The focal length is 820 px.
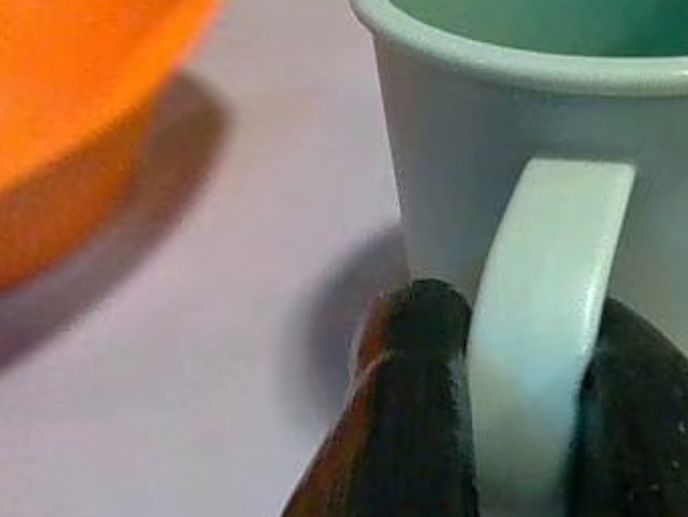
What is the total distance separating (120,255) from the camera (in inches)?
8.83

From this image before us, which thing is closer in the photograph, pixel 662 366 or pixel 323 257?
pixel 662 366

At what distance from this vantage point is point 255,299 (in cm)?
19.8

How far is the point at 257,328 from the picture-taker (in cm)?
19.1

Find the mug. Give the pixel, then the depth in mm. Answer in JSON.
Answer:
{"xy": [682, 85], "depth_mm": 83}

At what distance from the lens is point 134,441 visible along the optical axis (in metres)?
0.174

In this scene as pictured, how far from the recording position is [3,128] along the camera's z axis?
281mm

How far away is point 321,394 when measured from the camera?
0.172 m

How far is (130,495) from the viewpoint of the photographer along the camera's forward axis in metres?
0.163

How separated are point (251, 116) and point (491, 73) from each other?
18.0 cm

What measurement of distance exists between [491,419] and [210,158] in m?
0.189

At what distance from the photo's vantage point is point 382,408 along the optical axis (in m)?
0.067

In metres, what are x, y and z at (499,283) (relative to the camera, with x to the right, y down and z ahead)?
(0.015, 0.003, 0.080)

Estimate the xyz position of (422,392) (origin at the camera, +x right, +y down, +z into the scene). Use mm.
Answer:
(7, 11, 68)

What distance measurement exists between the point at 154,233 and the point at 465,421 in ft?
0.571

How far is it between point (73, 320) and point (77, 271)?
0.063ft

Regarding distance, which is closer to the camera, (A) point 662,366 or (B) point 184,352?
(A) point 662,366

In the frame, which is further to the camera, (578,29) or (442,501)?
(578,29)
